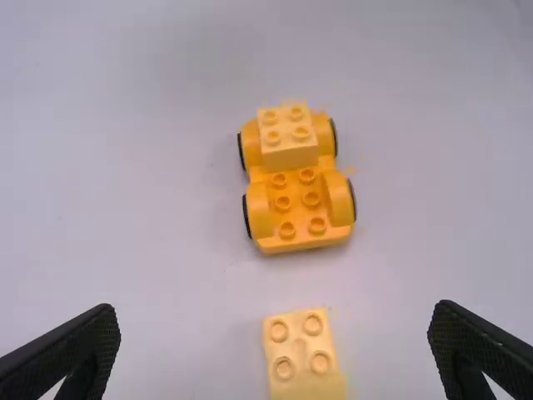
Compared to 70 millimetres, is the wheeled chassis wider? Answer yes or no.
no
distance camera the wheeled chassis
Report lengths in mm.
182 millimetres
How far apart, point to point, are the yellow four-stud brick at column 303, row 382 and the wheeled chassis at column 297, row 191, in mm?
94 millimetres
